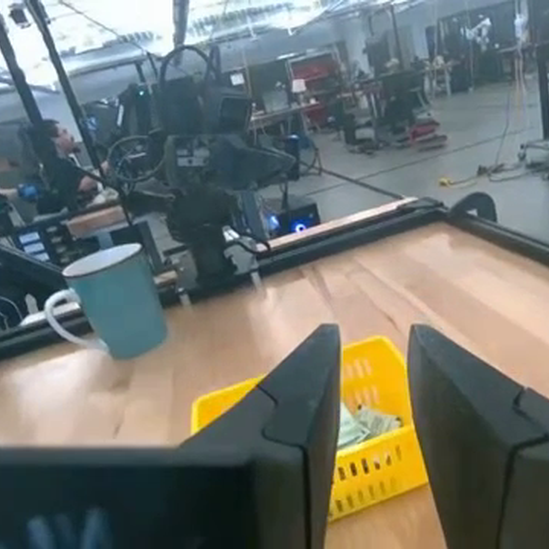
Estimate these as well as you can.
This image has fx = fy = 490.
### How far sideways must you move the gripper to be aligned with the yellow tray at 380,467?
1.8 centimetres to the right

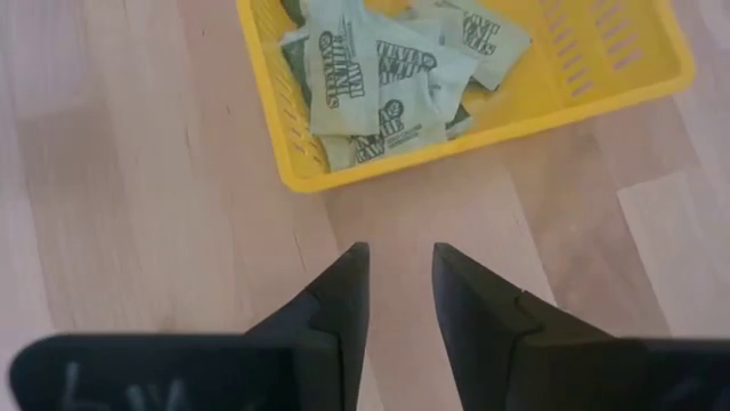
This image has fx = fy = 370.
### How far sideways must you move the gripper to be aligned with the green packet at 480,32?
4.6 centimetres to the right

